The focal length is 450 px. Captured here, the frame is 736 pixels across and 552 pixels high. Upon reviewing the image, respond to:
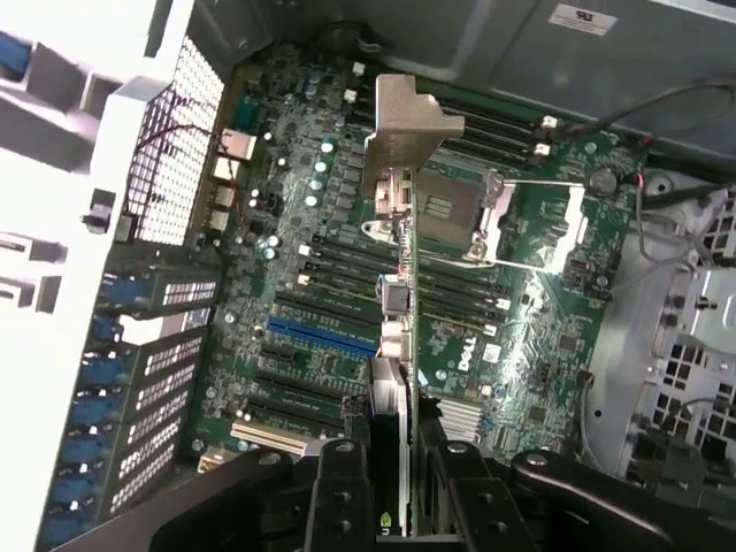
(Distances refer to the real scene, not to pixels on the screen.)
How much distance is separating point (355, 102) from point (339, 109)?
0.015 m

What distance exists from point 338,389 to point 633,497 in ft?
0.879

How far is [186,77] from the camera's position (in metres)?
0.246

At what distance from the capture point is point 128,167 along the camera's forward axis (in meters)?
0.191

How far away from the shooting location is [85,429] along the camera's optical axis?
230mm

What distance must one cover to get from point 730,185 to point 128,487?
18.36 inches

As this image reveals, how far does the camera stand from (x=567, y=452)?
1.127ft

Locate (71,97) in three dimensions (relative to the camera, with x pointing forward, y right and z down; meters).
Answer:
(0.354, -0.233, -0.146)

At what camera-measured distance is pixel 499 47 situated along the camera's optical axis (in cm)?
27.8

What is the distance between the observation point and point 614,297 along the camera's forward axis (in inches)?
12.88

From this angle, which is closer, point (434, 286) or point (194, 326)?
point (194, 326)

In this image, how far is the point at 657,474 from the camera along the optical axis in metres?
0.276

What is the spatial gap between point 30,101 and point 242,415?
28.9 centimetres

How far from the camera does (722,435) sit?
0.289 m

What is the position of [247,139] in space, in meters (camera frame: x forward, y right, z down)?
(0.309, -0.081, -0.097)

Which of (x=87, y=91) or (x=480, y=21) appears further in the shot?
(x=87, y=91)

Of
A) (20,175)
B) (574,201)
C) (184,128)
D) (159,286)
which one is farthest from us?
(20,175)

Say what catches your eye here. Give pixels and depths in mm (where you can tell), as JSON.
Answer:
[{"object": "bracket", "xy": [403, 127]}, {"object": "CPU socket", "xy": [490, 214], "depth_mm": 332}, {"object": "gpu", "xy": [398, 345], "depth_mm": 153}]
